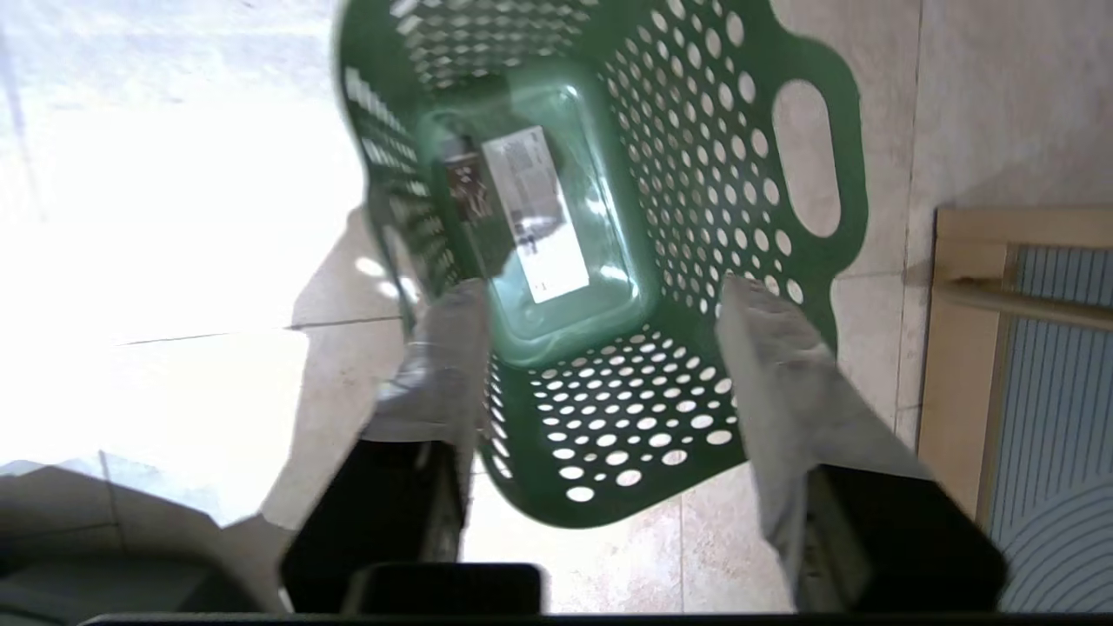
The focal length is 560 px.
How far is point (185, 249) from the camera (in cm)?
61.6
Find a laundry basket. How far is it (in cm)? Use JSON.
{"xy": [643, 81], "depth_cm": 55.0}
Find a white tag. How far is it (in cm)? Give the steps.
Pixel: (516, 153)
Edge pixels: (511, 135), (562, 294)
Span in the image = √((562 − 511)² + (294 − 135)²) = 167 px
Actual span ≈ 20.3 cm
Depth = focal length × actual span / span in the image = 560 × 20.3 / 167 = 68.1 cm
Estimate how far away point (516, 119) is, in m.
0.67
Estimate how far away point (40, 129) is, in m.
0.57
